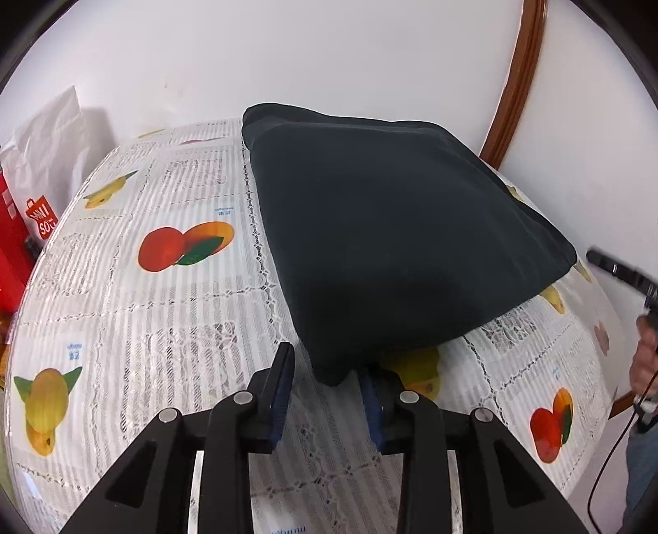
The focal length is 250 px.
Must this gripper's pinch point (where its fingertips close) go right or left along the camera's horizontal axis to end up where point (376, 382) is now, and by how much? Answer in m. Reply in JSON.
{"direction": "right", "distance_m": 0.018}

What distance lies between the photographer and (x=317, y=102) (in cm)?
42.3

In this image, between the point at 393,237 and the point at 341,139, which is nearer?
the point at 393,237

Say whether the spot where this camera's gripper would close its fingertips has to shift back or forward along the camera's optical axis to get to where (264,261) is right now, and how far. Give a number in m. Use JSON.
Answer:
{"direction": "forward", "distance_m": 0.046}

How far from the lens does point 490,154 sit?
0.599 meters

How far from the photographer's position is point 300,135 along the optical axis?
171 millimetres

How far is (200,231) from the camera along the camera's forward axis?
0.615ft

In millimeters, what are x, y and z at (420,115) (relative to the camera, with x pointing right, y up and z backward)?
(234, 419, -492)

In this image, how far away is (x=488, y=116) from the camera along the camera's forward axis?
51.2 cm

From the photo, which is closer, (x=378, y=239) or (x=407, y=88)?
(x=378, y=239)

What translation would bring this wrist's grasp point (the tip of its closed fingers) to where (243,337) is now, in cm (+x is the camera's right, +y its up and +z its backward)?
(-4.7, 0.5, -0.7)

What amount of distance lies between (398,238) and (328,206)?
0.039 meters

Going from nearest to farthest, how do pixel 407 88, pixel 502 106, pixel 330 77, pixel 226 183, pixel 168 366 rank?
pixel 168 366 < pixel 226 183 < pixel 330 77 < pixel 407 88 < pixel 502 106

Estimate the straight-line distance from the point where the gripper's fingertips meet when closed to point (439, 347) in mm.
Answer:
78

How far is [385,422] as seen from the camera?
0.068m

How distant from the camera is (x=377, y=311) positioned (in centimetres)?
10.1

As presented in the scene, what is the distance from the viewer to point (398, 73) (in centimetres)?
39.6

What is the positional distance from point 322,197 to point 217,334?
0.319 feet

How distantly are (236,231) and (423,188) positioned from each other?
14.4 cm

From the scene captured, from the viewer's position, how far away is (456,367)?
0.465 feet

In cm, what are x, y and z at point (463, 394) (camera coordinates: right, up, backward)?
(8.6, -6.9, -13.0)

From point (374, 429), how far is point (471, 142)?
820mm

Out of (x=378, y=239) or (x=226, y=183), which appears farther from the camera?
(x=226, y=183)

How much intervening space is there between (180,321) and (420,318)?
0.133 m

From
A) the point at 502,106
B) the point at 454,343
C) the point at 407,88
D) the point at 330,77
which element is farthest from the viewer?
the point at 502,106

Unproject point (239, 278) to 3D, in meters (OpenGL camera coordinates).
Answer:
(-0.058, 0.004, -0.164)

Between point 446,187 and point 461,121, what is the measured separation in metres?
0.612
